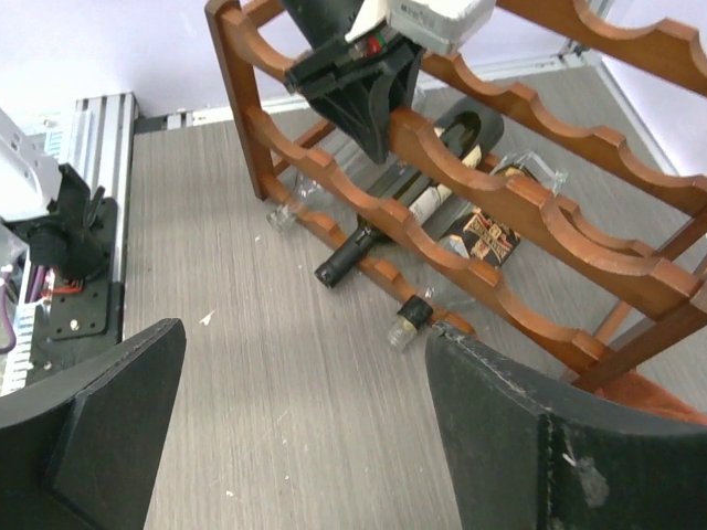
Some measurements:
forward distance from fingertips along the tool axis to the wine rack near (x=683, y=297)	2.8 inches.
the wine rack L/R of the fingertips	Right.
